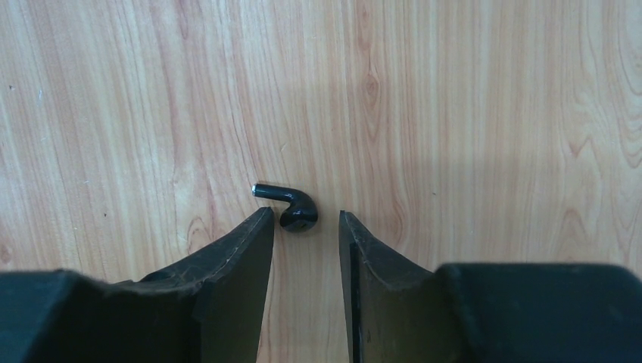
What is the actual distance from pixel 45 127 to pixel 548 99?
0.224 metres

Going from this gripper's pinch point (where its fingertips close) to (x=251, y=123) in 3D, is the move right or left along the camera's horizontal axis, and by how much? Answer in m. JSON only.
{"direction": "left", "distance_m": 0.023}

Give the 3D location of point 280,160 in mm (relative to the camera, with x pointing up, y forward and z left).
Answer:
(9, 147, 17)

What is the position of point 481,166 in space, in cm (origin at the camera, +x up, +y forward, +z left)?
(0.6, 14.6, -7.4)

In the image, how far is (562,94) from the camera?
0.139 metres

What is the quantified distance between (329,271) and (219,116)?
89 millimetres

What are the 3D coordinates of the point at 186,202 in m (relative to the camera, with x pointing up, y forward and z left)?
(-0.011, 0.152, 0.061)

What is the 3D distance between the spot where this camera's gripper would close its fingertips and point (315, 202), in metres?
0.009

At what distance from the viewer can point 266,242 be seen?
0.443 feet

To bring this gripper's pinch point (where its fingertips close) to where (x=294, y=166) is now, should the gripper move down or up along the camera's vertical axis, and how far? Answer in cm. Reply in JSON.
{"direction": "up", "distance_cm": 2.4}

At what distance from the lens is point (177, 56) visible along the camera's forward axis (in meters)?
0.138

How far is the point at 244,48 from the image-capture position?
5.41 inches

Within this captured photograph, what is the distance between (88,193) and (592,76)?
23.1cm

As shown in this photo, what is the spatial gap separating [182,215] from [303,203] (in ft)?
0.192

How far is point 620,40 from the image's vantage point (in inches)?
5.28

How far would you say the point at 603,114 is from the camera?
141mm

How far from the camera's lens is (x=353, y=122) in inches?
5.64

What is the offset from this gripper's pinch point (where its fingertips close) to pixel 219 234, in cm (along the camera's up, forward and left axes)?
(-0.8, 0.6, 4.1)

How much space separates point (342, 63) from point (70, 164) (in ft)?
0.435

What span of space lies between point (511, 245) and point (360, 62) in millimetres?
111

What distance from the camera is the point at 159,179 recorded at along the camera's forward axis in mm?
150

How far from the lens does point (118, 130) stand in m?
0.145
